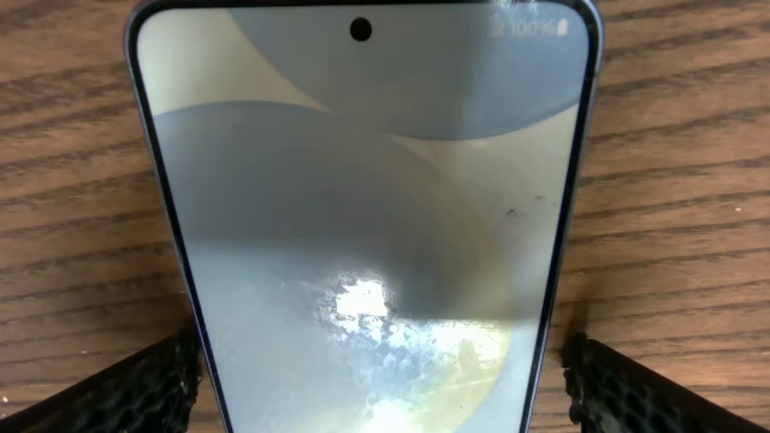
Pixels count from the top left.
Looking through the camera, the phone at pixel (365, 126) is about 7 centimetres away.
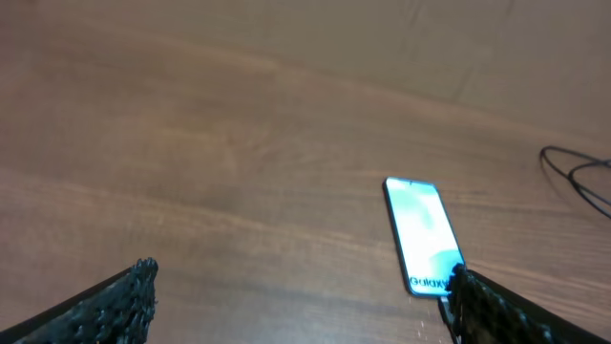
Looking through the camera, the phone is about 34 centimetres away.
